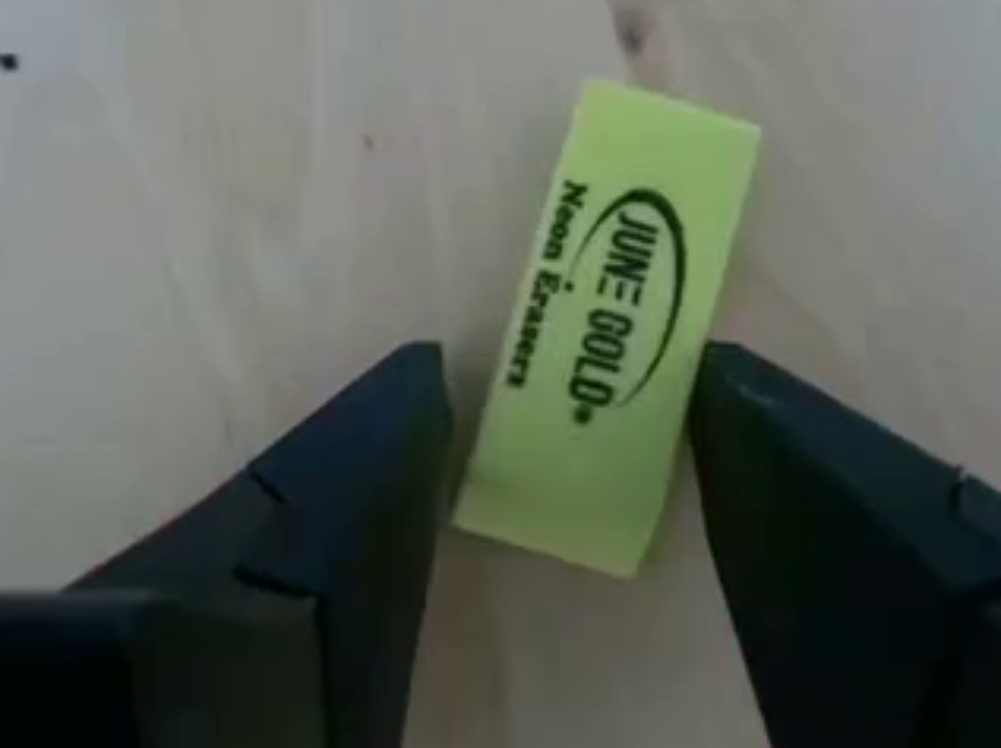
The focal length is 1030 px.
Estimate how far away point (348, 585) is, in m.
0.070
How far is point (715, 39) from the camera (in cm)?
11.9
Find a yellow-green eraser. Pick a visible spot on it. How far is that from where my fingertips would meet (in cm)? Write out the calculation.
Where the fingertips would meet: pixel (565, 406), depth ~ 11.0 cm
Yellow-green eraser: pixel (607, 332), depth ~ 10.4 cm
Forward = object depth - fingertip depth = 10.4 - 11.0 = -0.6 cm
Right of the fingertips ~ 0.4 cm
Down from the fingertips ~ -0.8 cm
Straight-line distance = sqrt(forward**2 + right**2 + down**2) = sqrt((-0.6)**2 + 0.4**2 + (-0.8)**2) = 1.1 cm
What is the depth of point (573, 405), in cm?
10.3
